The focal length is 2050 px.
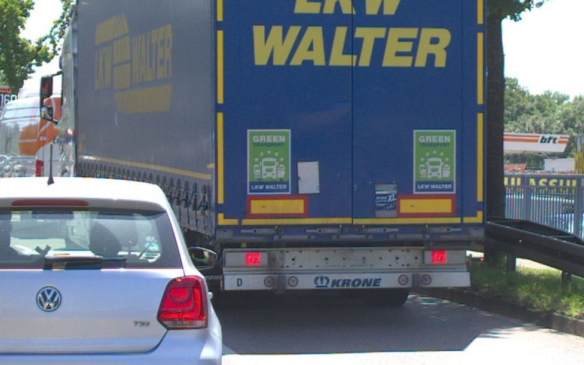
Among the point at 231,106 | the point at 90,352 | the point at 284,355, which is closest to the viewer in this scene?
the point at 90,352

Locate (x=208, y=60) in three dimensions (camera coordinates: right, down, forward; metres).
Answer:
(-0.78, -1.14, 19.21)

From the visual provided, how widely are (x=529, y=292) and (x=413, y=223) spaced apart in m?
2.63

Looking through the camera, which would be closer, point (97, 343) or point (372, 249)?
point (97, 343)

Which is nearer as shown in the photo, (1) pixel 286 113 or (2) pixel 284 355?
(2) pixel 284 355

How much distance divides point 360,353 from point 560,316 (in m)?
3.09

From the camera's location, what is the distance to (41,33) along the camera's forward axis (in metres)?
59.8

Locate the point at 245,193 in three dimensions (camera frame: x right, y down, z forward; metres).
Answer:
(-0.41, 0.09, 18.29)

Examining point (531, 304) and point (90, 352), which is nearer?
point (90, 352)

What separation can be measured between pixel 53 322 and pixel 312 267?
9567mm

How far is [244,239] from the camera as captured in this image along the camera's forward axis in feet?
60.6

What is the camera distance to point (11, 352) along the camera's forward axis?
363 inches

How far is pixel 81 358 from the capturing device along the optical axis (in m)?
9.24

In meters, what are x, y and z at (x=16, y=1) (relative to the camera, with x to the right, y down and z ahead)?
(-7.86, -5.14, 58.33)

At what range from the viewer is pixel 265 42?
18.4m

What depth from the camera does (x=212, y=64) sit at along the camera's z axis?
1967 centimetres

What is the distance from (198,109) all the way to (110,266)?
11.4 metres

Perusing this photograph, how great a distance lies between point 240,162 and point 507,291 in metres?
4.13

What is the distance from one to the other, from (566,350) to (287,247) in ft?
10.5

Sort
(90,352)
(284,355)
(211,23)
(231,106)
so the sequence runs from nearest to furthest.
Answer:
(90,352)
(284,355)
(231,106)
(211,23)

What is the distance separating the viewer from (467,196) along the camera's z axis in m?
18.8

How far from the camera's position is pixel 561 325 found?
755 inches

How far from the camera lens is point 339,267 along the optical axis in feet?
61.7
